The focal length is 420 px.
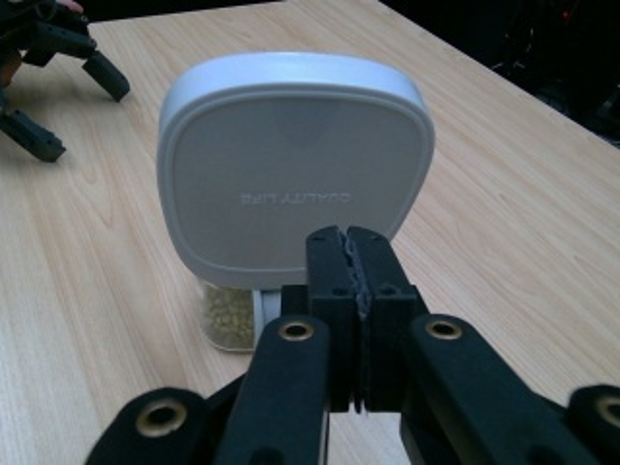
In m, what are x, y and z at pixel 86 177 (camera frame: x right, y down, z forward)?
(-0.170, -0.042, 0.318)

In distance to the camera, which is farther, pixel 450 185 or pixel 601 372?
pixel 450 185

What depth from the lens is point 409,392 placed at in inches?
2.98

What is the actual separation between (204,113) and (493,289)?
25.4 cm

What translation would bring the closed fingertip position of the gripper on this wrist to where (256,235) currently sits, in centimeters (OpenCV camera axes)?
(-2.5, -0.6, 2.3)

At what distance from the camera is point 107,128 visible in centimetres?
36.0

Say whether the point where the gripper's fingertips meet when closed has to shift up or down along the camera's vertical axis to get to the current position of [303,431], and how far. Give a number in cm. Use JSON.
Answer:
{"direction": "down", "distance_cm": 1.8}

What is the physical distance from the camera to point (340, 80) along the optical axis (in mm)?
102

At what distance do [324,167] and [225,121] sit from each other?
3.0cm

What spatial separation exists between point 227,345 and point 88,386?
0.074m

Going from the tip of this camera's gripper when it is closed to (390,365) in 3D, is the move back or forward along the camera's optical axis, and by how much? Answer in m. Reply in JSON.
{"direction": "back", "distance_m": 0.035}

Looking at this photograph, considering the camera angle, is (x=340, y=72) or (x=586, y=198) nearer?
(x=340, y=72)

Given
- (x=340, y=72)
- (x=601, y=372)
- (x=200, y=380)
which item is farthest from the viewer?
(x=601, y=372)

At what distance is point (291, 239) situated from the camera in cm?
12.9

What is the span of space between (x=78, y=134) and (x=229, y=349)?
23.9 cm

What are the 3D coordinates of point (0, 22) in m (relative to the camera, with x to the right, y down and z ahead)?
(-0.219, -0.149, 0.295)

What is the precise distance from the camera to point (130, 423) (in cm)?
5.4

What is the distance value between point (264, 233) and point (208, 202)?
22mm

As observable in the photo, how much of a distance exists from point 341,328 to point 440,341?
0.061ft

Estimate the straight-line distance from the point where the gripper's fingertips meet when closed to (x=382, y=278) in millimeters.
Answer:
31

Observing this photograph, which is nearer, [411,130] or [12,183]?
[411,130]

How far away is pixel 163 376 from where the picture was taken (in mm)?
225

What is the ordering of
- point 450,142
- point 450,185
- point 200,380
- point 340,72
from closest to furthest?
point 340,72, point 200,380, point 450,185, point 450,142

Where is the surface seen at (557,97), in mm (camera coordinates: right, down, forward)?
(978, -534, 1662)

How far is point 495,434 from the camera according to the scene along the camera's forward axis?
0.163 ft

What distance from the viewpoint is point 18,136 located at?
301mm

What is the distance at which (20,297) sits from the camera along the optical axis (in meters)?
0.245
